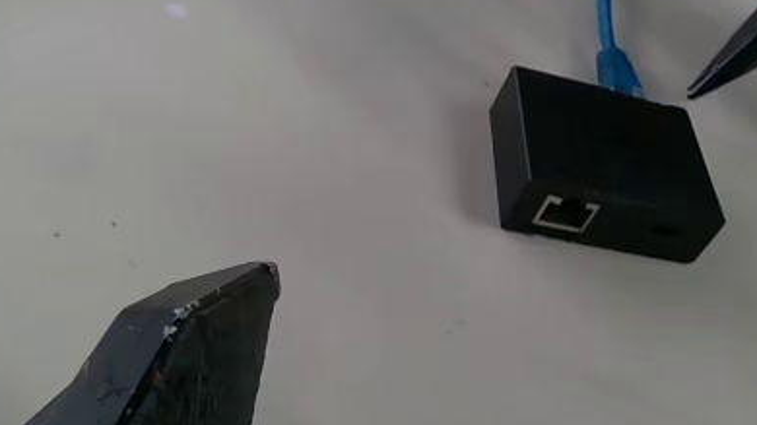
is the small black box at <600, 167> thinner than 3 cm across
True or false?
Answer: False.
